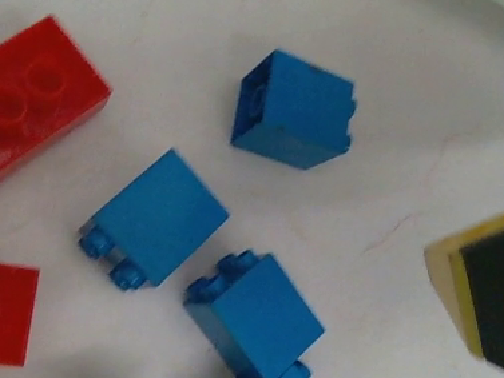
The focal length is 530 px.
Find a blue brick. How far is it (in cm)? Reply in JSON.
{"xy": [163, 215], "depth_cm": 17.9}
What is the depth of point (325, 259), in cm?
24.3
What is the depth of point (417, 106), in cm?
27.4
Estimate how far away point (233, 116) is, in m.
0.227
